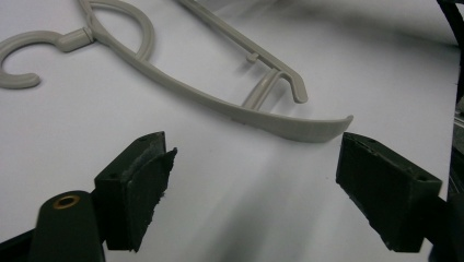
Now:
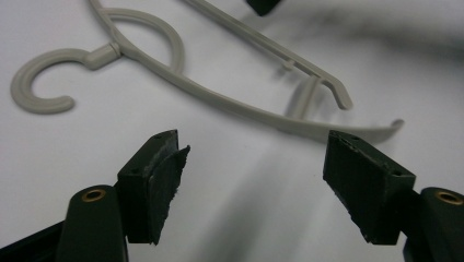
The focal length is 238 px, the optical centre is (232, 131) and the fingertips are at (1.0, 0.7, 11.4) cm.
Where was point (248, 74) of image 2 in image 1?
[215, 65]
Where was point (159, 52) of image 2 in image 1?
[130, 40]
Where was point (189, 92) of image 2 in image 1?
[157, 81]
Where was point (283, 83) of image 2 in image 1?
[247, 76]
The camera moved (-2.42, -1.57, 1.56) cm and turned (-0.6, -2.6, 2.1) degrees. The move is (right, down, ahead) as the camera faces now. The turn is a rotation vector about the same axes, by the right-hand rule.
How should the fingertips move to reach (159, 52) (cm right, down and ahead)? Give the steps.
Match in image 1: (130, 40)
Lens distortion: small
Without the rotation = (130, 40) rotated by (0.6, 2.6, -2.1) degrees = (139, 42)
Shift in x = 139 - 159 = -20 px
Pixels from centre = 139 - 232 = -93 px
Depth = (focal length × move right - pixels from centre × move ahead) / shift = (238 × (-2.42) - (-93) × 1.56) / (-20) = (-575.96 - (-145.08)) / (-20) = -430.88 / (-20) = 21.5 cm
Right of the camera = (x - centre x) × depth / focal length = (159 - 232) × 21.5 / 238 = -6.6 cm
Down from the camera = (y - centre y) × depth / focal length = (52 - 131) × 21.5 / 238 = -7.1 cm
From the fingertips = (right, down, depth) - fingertips = (-6.6, -7.1, 21.5) - (1.0, 0.7, 11.4) = (-7.6, -7.8, 10.1) cm
Between the fingers? no
